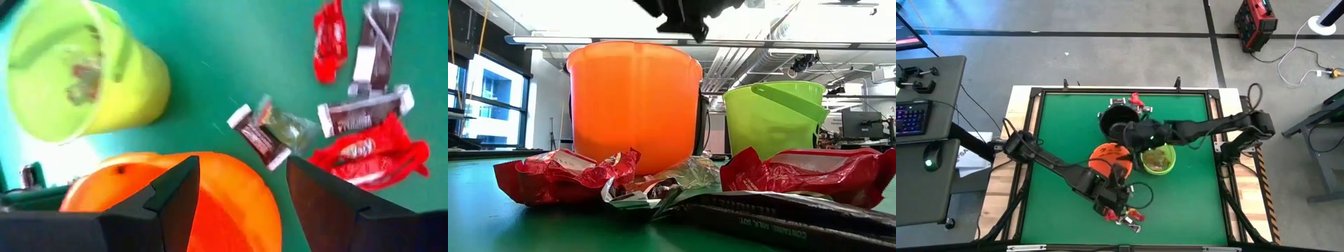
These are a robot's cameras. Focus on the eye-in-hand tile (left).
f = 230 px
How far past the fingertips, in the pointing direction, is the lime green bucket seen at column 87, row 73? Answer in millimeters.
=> Around 171 millimeters
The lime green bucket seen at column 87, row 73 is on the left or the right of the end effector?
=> Left
